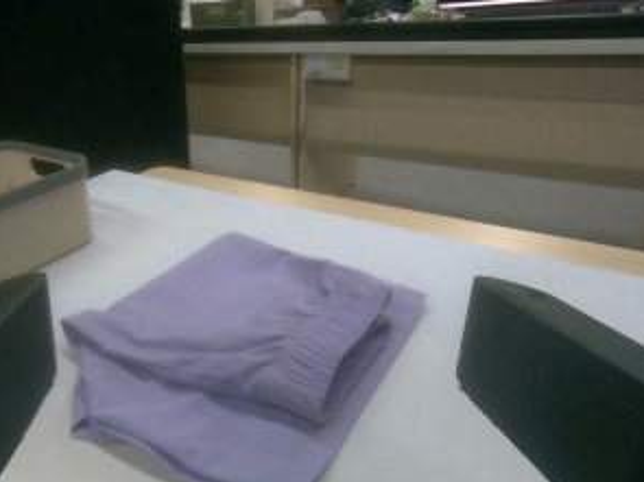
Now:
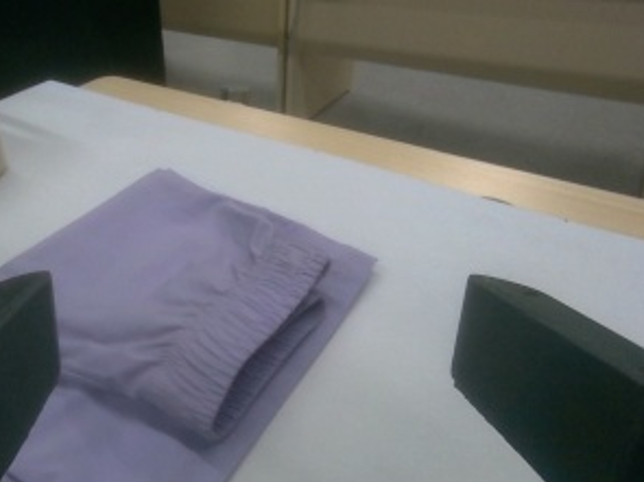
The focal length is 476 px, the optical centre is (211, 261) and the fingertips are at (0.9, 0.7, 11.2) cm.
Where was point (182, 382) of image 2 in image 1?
[293, 375]
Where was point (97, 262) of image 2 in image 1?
[192, 301]
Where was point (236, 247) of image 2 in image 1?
[309, 286]
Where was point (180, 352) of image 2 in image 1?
[287, 353]
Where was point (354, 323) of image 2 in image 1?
[416, 342]
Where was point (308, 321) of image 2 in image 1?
[379, 339]
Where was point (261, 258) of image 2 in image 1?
[334, 291]
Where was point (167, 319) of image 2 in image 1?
[270, 331]
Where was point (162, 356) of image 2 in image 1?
[272, 358]
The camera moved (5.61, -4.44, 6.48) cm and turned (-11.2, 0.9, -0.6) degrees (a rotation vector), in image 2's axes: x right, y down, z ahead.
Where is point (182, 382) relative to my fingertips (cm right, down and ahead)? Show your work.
Same point in image 1: (293, 375)
Lens distortion: small
With the camera's turn undone = (293, 375) rotated by (11.2, -0.9, 0.6) degrees = (283, 280)
Shift in y = 280 - 382 = -102 px
Pixels from centre = 280 - 261 = 19 px
Depth = (focal length * move down - pixels from centre * move ahead) / shift = (476 * (-4.44) - 19 * 6.48) / (-102) = (-2113.44 - 123.12) / (-102) = -2236.56 / (-102) = 21.9 cm
Right of the camera = (x - centre x) * depth / focal length = (182 - 211) * 21.9 / 476 = -1.3 cm
Down from the camera = (y - centre y) * depth / focal length = (382 - 261) * 21.9 / 476 = 5.6 cm
Offset = (right, down, depth) - fingertips = (-1.3, 5.6, 21.9) - (0.9, 0.7, 11.2) = (-2.2, 4.9, 10.7) cm
If I closed now, would that point be between the fingertips? no
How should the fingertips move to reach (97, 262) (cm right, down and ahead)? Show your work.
Same point in image 1: (192, 301)
Lens distortion: small
With the camera's turn undone = (192, 301) rotated by (11.2, -0.9, 0.6) degrees = (184, 207)
Shift in x = 184 - 97 = 87 px
Pixels from centre = 184 - 211 = -27 px
Depth = (focal length * move right - pixels from centre * move ahead) / shift = (476 * 5.61 - (-27) * 6.48) / 87 = (2670.36 - (-174.96)) / 87 = 2845.32 / 87 = 32.7 cm
Right of the camera = (x - centre x) * depth / focal length = (97 - 211) * 32.7 / 476 = -7.8 cm
Down from the camera = (y - centre y) * depth / focal length = (262 - 261) * 32.7 / 476 = 0.1 cm
Offset = (right, down, depth) - fingertips = (-7.8, 0.1, 32.7) - (0.9, 0.7, 11.2) = (-8.7, -0.6, 21.5) cm
If I closed now, would that point be between the fingertips? no
